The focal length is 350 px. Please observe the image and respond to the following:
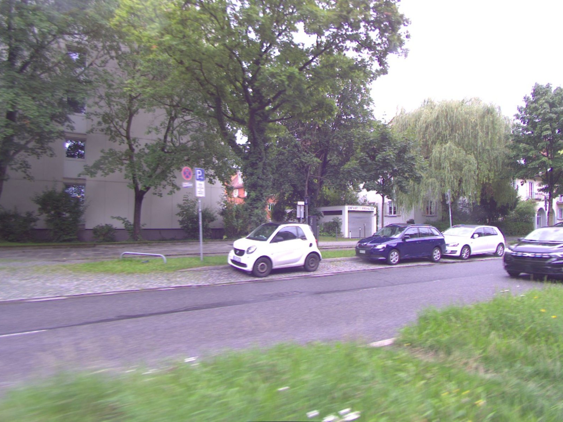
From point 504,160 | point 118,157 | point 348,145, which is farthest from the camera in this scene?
point 348,145

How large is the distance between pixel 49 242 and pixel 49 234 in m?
5.18

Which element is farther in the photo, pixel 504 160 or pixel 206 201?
pixel 504 160

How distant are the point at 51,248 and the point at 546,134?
3391 centimetres

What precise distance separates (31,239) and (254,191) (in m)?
12.8

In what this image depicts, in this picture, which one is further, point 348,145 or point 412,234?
point 348,145

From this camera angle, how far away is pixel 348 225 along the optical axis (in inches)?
1163

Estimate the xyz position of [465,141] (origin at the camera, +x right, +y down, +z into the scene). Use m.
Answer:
(14.83, -5.39, 27.67)

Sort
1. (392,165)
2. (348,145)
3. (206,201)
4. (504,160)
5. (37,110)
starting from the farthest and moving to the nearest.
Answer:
1. (348,145)
2. (504,160)
3. (206,201)
4. (392,165)
5. (37,110)

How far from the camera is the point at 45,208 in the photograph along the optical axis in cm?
1757

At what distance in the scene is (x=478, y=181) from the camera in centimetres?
3266

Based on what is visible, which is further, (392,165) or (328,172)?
(328,172)

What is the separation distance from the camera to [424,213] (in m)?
33.9

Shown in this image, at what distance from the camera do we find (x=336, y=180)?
91.1 feet

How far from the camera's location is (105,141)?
66.4 feet

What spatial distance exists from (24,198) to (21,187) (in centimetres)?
62

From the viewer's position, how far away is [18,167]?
1946 centimetres

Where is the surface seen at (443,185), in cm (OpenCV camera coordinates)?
(1242, -186, 2640)

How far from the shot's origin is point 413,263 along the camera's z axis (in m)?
12.3

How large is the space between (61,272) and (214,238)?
403 inches

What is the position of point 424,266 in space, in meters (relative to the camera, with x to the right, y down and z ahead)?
(4.89, 1.81, 11.77)

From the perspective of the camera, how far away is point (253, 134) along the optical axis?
41.5ft

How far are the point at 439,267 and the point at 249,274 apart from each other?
6389 mm
